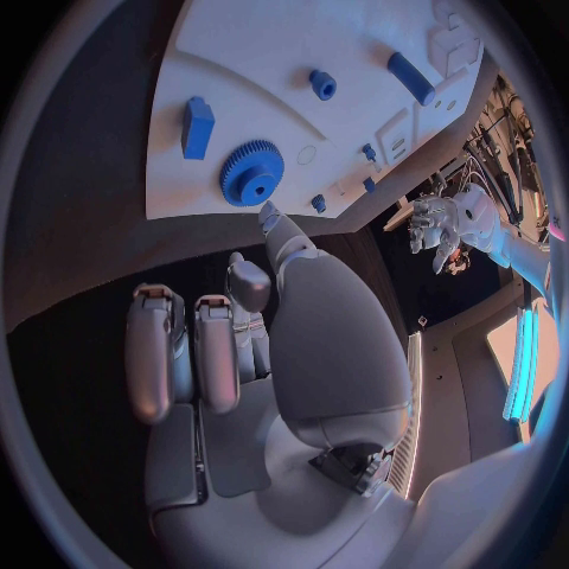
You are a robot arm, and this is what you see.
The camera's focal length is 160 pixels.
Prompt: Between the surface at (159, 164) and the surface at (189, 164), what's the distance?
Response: 2.3 cm

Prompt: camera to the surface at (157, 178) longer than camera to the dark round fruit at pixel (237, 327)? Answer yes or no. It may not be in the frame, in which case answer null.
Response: null

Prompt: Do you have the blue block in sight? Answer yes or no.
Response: Yes

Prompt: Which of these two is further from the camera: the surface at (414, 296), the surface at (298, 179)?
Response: The surface at (414, 296)

